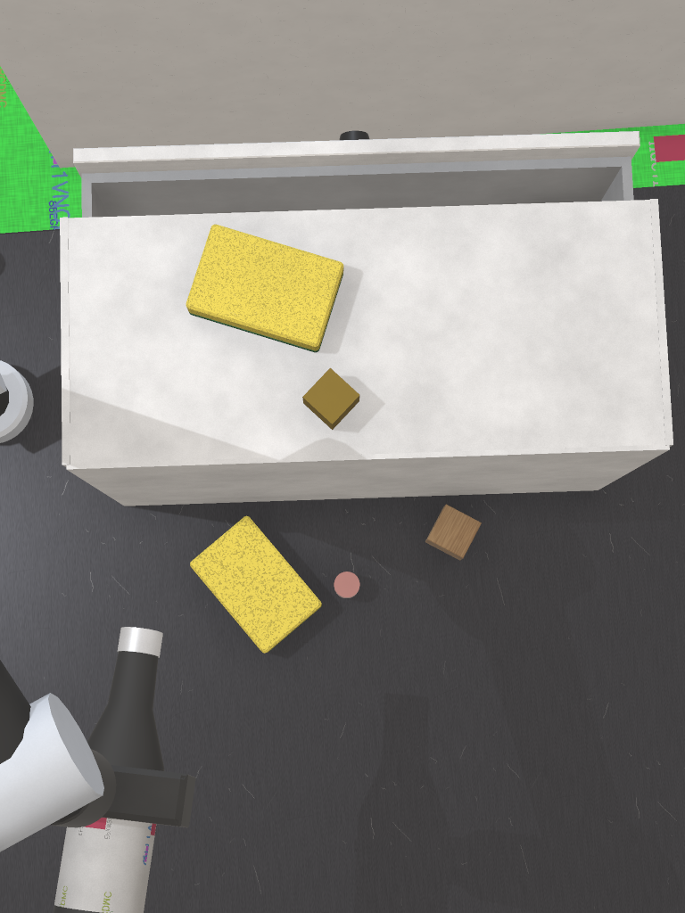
The camera sees the cylinder @ [346, 585] at a depth of 1.36 meters.
The bottle @ [124, 739] lies at a distance from the cylinder @ [346, 585] of about 0.41 meters.
A string stretched from the block @ [331, 398] to point [17, 416] would measure 0.43 meters.
The depth of the bottle @ [124, 739] is 0.99 meters.
From the camera's viewpoint, the closer of point [62, 72] and point [17, 416] is point [17, 416].
Point [66, 292] is at a depth of 1.12 meters.
Of point [614, 809] and point [111, 343], the shallower in depth is point [111, 343].
